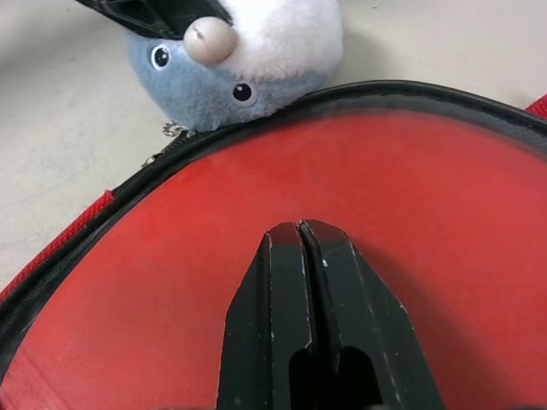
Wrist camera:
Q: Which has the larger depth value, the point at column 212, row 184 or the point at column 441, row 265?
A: point at column 212, row 184
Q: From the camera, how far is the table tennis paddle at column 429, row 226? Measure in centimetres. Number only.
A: 11
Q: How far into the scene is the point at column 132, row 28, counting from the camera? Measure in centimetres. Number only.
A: 12
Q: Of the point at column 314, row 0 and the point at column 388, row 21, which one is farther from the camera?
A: point at column 388, row 21
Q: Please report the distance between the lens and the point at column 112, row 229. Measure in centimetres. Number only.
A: 12
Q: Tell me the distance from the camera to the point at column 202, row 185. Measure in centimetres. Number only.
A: 12
